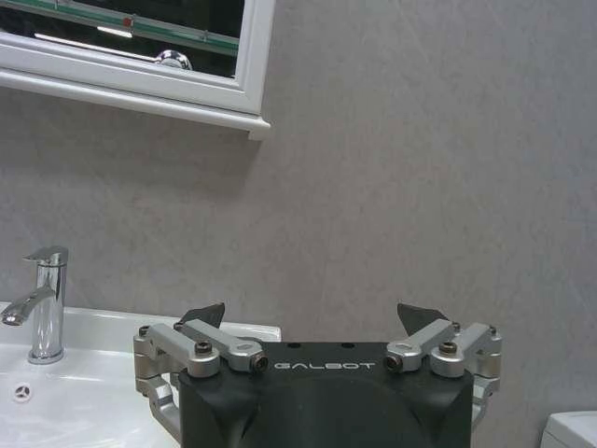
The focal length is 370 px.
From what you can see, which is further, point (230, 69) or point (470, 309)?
point (470, 309)

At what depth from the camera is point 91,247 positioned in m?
0.668

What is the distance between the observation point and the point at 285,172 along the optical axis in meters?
0.715

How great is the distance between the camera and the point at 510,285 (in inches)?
32.04

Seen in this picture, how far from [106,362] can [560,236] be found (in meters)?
0.977

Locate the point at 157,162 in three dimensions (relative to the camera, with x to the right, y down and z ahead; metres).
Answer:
(-0.255, -0.118, 0.674)

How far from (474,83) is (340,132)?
1.013 feet

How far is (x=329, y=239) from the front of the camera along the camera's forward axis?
2.441 feet

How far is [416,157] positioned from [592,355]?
2.135 ft

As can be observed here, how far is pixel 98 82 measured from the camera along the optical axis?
0.548 m

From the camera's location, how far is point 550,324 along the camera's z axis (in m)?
0.836

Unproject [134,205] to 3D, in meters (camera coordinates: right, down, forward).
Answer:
(-0.297, -0.038, 0.674)

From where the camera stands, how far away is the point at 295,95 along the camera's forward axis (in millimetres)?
702

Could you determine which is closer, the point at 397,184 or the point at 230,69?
the point at 230,69

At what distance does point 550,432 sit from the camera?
2.725 feet

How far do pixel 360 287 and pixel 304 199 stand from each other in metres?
0.223

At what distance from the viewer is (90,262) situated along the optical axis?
67.0 cm

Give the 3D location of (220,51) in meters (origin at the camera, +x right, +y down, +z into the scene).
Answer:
(-0.124, -0.294, 0.608)

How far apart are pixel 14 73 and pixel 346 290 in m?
0.676

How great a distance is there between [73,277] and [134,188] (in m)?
0.202

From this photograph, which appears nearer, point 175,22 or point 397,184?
point 175,22
